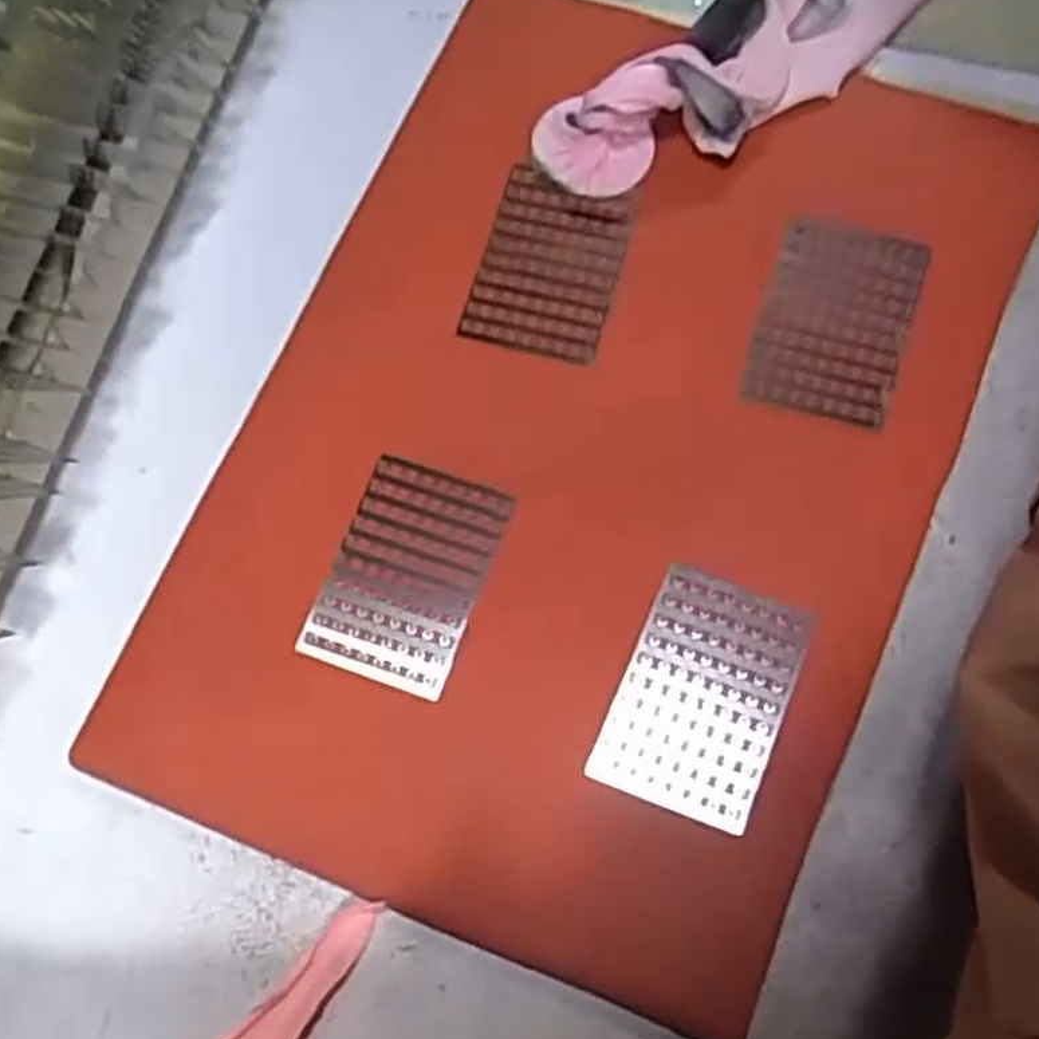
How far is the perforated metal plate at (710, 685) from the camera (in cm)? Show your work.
Edges: (745, 588), (657, 808)
True size ~ 8.6 cm
Apparent size = sqrt((745 - 657)**2 + (808 - 588)**2) = 237 px
Focal length ~ 1060 px
Depth = focal length * true size / apparent size = 1060 * 8.6 / 237 = 38.5 cm
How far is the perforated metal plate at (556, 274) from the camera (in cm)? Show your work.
Edges: (531, 163), (473, 340)
True size ~ 7.7 cm
Apparent size = sqrt((531 - 473)**2 + (340 - 163)**2) = 186 px
Depth = focal length * true size / apparent size = 1060 * 7.7 / 186 = 43.9 cm
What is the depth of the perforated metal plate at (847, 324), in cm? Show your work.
Edges: (860, 226), (808, 415)
True size ~ 7.8 cm
Apparent size = sqrt((860 - 808)**2 + (415 - 226)**2) = 196 px
Depth = focal length * true size / apparent size = 1060 * 7.8 / 196 = 42.2 cm
